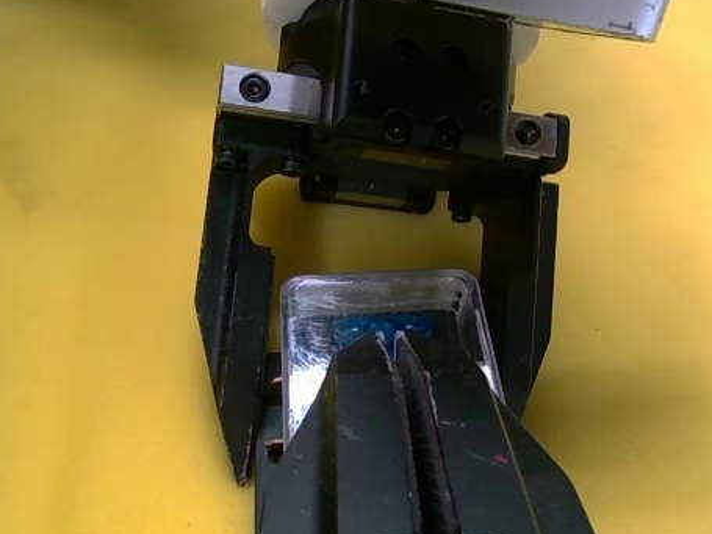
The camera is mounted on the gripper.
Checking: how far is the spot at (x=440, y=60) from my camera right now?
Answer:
0.12 metres.
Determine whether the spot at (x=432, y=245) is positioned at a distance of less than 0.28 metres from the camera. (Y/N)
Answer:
Y.
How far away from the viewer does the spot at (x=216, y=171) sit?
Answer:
0.13 metres.
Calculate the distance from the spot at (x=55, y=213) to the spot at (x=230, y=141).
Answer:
0.06 metres.
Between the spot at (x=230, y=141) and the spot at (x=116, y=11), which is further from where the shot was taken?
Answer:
The spot at (x=116, y=11).
